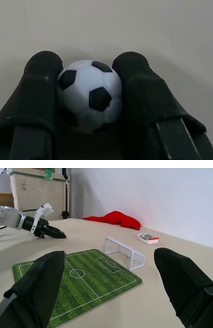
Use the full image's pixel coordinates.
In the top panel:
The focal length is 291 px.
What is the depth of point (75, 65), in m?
0.083
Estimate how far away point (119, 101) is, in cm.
7.7
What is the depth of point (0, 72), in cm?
10.7
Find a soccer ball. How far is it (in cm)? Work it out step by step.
Pixel: (90, 95)
Opposite edges: (89, 60), (89, 133)
Size in the image = 133 - 60 = 73 px
Real size ≈ 2.0 cm
Depth = focal length * real size / size in the image = 291 * 2.0 / 73 = 8.0 cm
